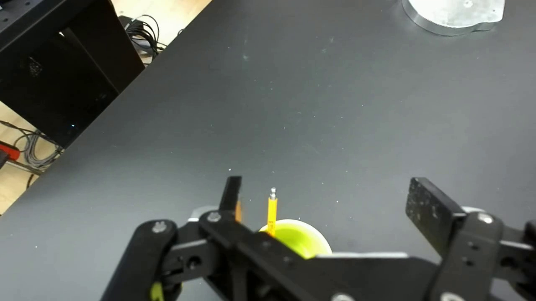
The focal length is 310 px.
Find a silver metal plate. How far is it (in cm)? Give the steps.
Position in the image: (447, 17)
Endpoints: (410, 17), (502, 17)
Size in the image = 502 - 410 = 92 px
True size ~ 15.1 cm
Depth = focal length * true size / size in the image = 310 * 15.1 / 92 = 50.9 cm
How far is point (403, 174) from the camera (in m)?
0.423
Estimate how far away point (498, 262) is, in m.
0.114
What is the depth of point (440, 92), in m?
0.477
